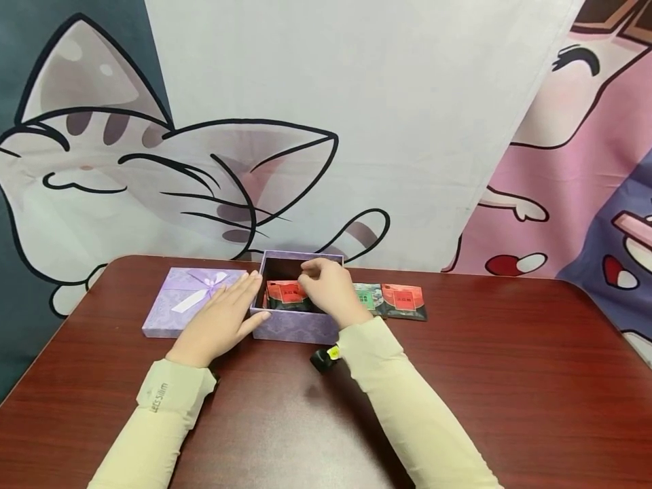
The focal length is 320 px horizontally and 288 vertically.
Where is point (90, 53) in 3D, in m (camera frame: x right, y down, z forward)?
(-0.309, -0.278, 0.393)

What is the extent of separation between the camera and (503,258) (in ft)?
2.24

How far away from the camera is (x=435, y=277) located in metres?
0.70

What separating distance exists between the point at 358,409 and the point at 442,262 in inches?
14.77

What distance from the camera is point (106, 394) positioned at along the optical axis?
0.43 metres

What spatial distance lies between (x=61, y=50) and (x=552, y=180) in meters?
0.75

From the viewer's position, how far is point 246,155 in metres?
0.50

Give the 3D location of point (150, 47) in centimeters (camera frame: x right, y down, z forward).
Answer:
(-22.3, -27.7, 38.6)

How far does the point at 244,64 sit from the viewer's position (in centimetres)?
40.2

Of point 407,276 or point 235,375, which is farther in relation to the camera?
point 407,276

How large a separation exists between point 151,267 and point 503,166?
704mm

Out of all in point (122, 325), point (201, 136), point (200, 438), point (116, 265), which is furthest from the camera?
point (116, 265)

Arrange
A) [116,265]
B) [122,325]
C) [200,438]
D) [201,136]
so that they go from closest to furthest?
1. [200,438]
2. [201,136]
3. [122,325]
4. [116,265]

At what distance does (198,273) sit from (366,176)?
368 mm

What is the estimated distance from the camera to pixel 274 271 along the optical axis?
0.59 meters

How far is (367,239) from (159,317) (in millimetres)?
405

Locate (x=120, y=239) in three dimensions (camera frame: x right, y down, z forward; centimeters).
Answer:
(-41.0, -1.1, 60.0)

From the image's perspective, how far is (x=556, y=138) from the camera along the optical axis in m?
0.50

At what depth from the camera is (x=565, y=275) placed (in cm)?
71.1

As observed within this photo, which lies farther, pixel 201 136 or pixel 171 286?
pixel 171 286

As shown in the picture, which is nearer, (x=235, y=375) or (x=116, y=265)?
(x=235, y=375)

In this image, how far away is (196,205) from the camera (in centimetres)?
56.9

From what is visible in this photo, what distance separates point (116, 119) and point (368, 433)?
62.3cm
